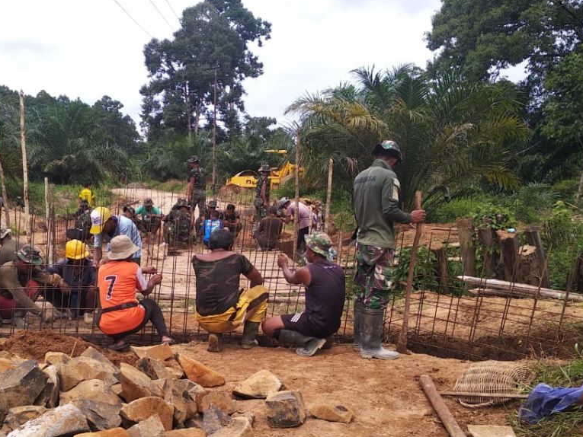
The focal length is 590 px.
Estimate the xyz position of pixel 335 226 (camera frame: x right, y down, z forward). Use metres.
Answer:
(0.93, 0.17, 12.91)

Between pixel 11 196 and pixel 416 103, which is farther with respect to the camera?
pixel 11 196

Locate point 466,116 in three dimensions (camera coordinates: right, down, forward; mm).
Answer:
(3503, -2064, 12458)

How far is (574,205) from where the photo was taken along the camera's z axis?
14679 mm

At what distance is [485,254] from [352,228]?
538cm

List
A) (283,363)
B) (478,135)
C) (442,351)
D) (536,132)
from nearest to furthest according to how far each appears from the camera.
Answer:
(283,363) → (442,351) → (478,135) → (536,132)

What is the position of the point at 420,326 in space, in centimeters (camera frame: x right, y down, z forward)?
(126, 107, 602)

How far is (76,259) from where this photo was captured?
5851mm

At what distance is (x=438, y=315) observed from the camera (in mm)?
6383

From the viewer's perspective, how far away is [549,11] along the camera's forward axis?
723 inches

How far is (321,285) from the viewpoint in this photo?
4.92m

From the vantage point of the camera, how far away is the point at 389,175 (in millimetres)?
4913

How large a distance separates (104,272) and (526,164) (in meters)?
18.6

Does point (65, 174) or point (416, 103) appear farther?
point (65, 174)

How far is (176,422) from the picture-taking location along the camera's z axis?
3351 millimetres

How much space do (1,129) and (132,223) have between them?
35.8 ft

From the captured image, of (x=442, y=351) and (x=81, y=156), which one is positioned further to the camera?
(x=81, y=156)

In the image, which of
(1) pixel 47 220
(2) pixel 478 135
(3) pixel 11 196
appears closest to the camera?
(1) pixel 47 220

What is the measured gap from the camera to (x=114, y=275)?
4.84 meters

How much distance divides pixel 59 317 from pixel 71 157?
15.3m

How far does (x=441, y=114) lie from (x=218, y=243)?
28.2 ft

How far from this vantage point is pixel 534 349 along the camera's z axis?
5449 mm

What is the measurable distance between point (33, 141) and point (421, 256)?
1637 cm
